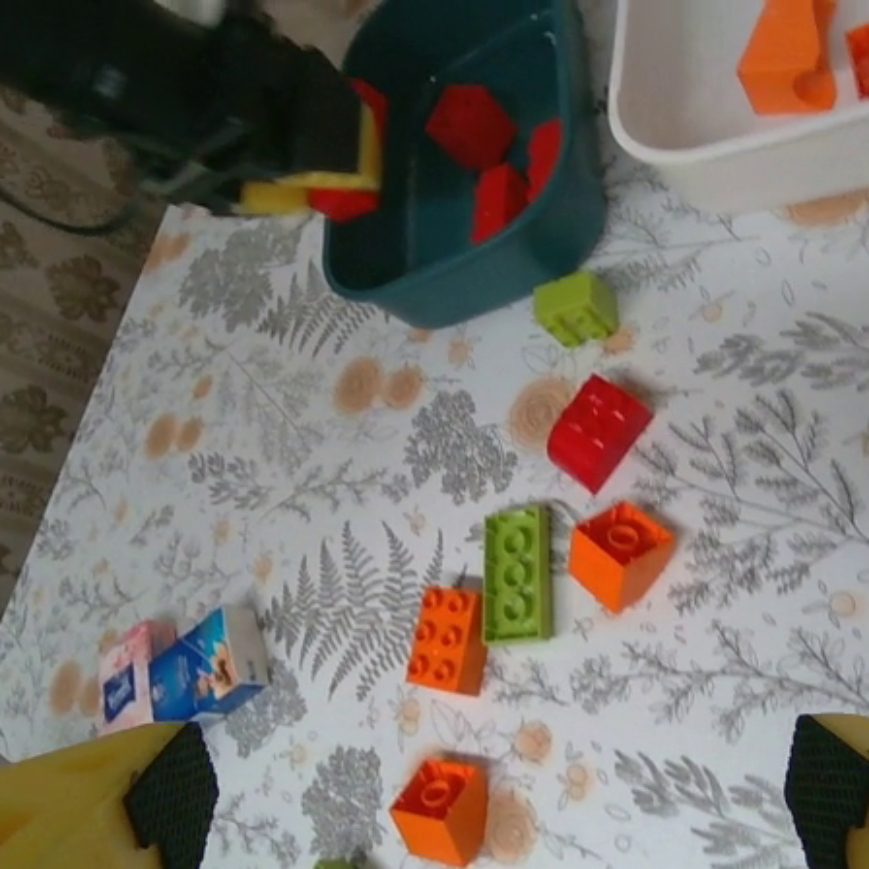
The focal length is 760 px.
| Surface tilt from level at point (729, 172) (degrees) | 78 |
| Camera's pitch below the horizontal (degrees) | 45 |
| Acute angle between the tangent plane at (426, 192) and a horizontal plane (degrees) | 5 |
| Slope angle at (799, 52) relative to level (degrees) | 6 |
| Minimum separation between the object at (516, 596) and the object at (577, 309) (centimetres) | 8 |
